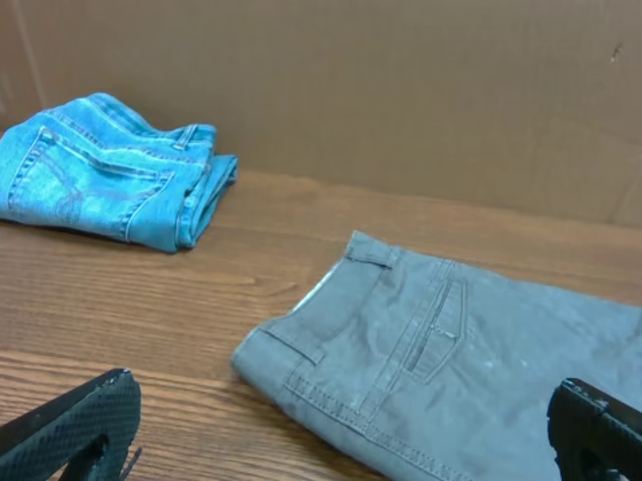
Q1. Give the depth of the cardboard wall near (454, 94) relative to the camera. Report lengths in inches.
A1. Maybe 21.1 inches.

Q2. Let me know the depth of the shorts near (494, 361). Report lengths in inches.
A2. Estimated at 13.0 inches.

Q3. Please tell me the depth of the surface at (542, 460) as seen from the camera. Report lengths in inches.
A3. It's roughly 10.5 inches from the lens.

